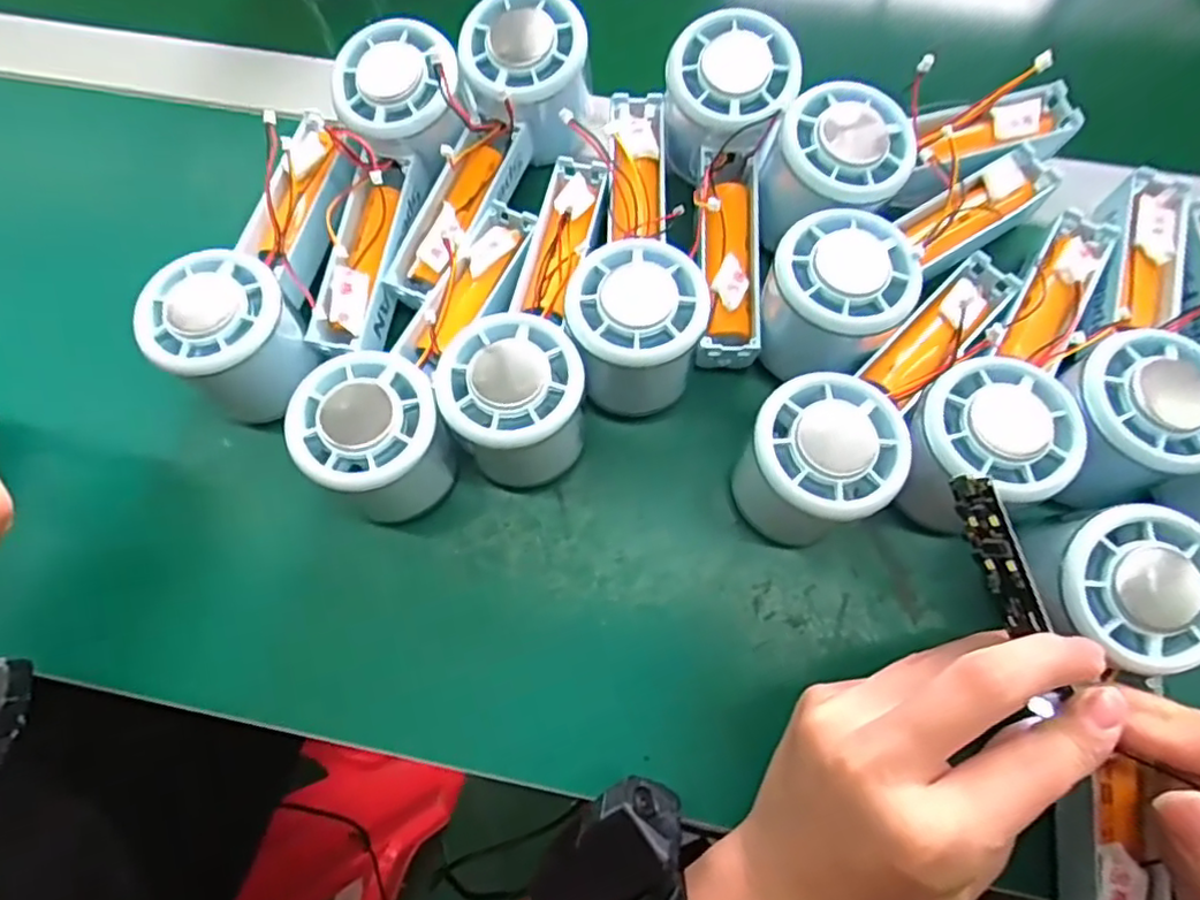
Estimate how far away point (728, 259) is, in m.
0.31
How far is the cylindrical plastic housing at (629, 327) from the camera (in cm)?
30.8
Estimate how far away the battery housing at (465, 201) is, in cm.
32.6
